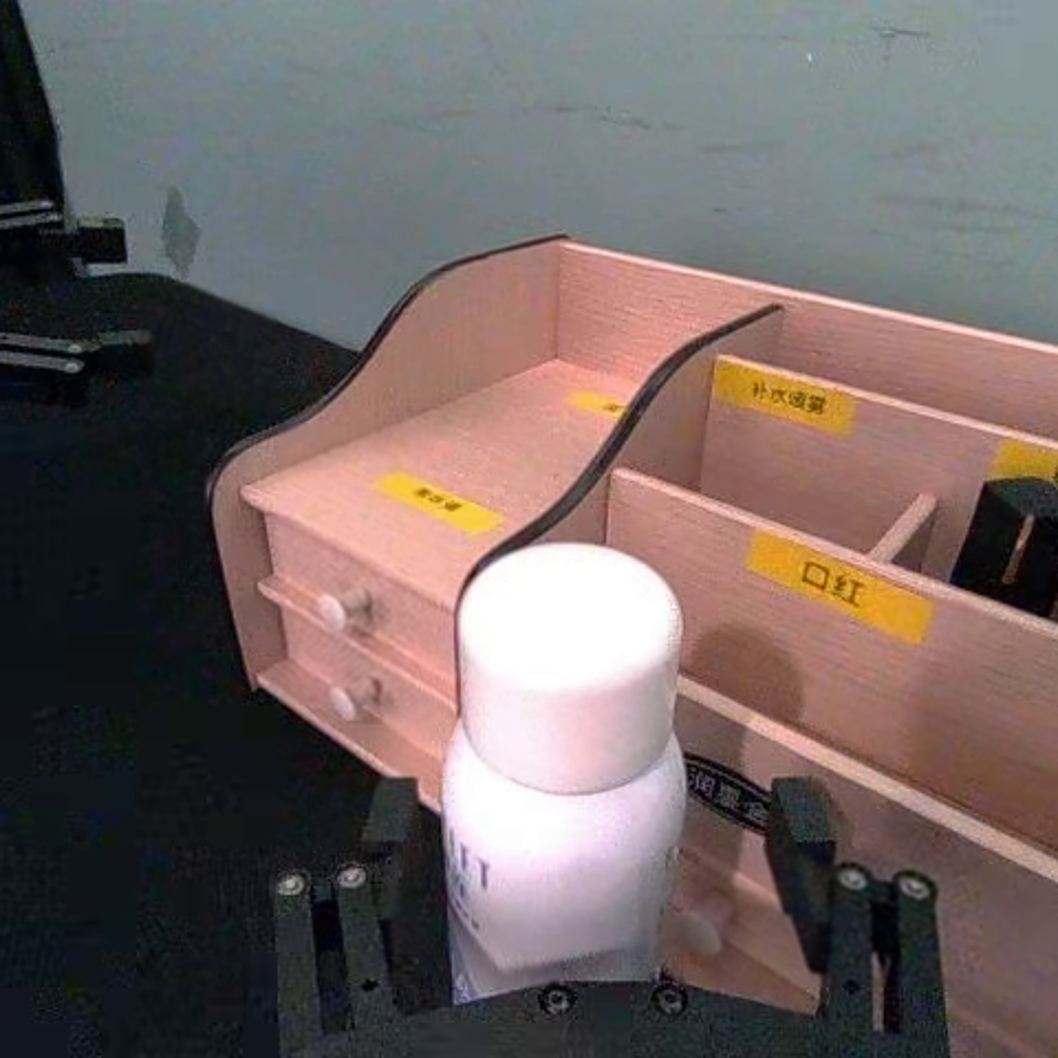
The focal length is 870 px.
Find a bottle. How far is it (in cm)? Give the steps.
Pixel: (560, 796)
Edge pixels: (444, 772), (686, 772)
Apparent span = 686 − 444 = 242 px
Actual span ≈ 4.2 cm
Distance from the camera = focal length × actual span ÷ apparent span = 870 × 4.2 ÷ 242 = 15.1 cm
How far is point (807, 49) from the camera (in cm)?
36.3
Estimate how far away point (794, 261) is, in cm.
40.3
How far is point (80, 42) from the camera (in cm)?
76.3
